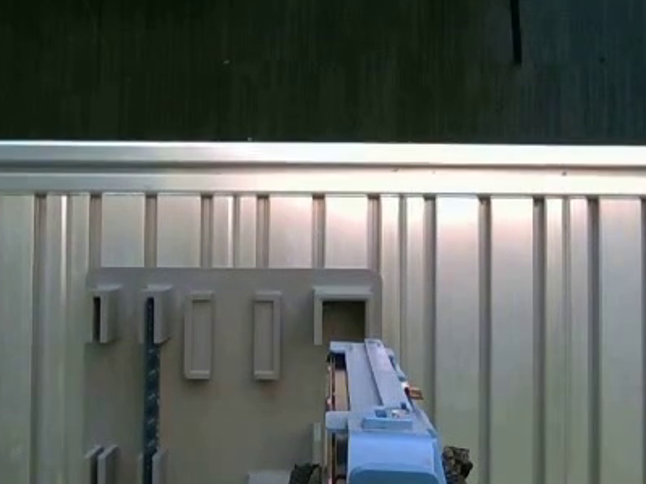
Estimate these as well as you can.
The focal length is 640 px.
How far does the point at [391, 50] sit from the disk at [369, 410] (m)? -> 1.21
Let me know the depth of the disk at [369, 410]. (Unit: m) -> 0.16
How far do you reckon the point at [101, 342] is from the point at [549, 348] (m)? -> 0.32
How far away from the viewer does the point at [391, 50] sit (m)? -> 1.28
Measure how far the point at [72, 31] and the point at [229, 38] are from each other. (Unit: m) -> 0.31
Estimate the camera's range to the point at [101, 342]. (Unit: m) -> 0.45
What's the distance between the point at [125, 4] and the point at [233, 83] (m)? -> 0.27
